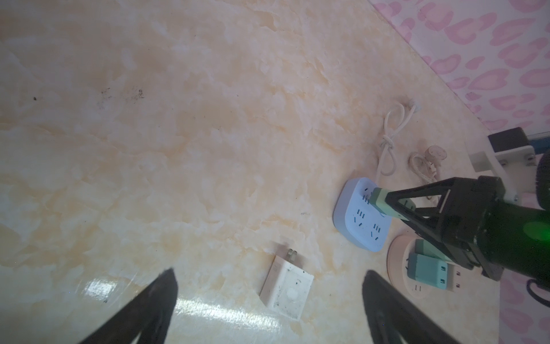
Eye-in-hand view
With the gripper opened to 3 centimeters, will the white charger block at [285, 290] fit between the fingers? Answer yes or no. No
